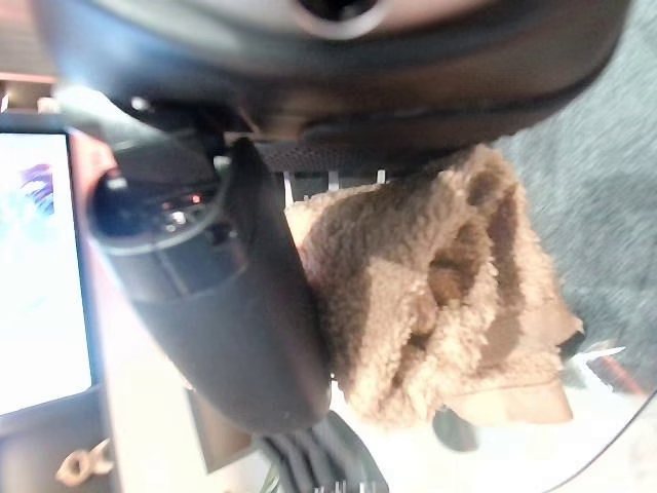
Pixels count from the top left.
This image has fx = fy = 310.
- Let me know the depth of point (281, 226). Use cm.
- ~6.8 centimetres
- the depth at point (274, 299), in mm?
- ~67 millimetres
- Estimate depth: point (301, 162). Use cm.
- ~7.6 centimetres
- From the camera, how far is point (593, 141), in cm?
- ~49.5 centimetres
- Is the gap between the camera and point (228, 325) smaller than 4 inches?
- yes
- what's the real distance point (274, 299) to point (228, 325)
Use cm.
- ~1.1 centimetres
